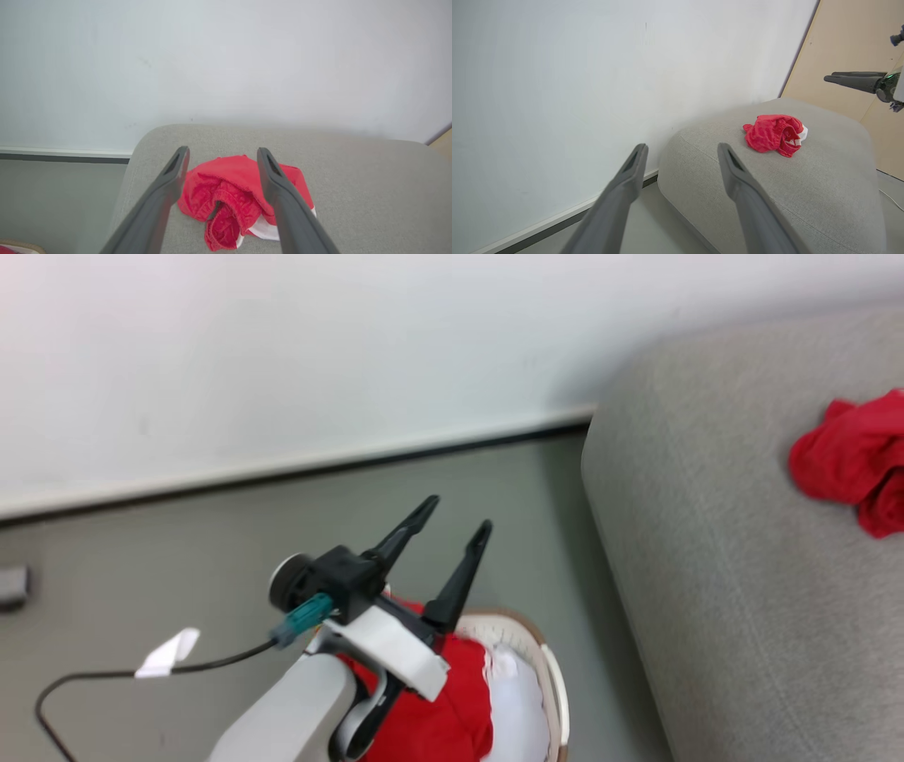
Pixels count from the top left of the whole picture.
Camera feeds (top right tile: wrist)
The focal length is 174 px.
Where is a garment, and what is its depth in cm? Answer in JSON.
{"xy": [773, 134], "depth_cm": 42.8}
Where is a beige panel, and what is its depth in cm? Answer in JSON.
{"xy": [847, 42], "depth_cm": 94.4}
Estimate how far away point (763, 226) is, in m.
0.06
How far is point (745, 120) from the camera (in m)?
0.59
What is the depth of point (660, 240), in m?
0.53
